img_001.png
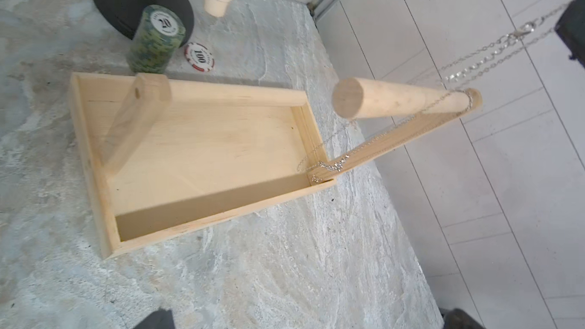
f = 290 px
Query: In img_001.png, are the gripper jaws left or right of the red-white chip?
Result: right
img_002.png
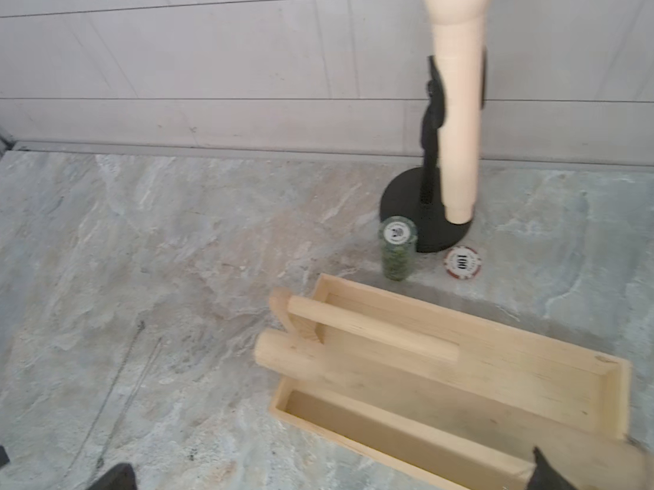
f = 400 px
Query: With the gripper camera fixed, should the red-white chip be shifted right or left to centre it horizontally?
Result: left
